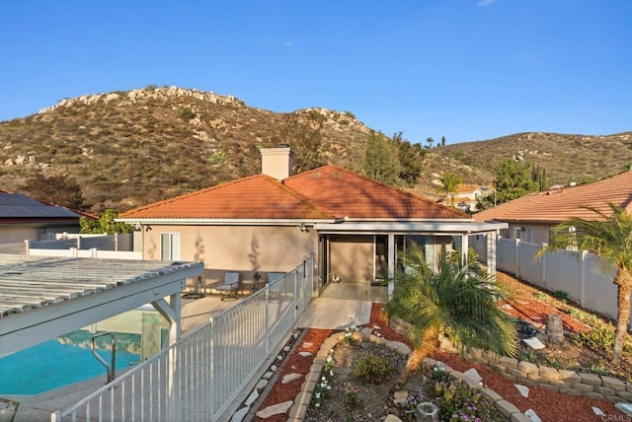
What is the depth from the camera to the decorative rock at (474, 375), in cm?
656.2
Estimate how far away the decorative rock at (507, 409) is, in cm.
542.2
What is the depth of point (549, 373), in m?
6.56
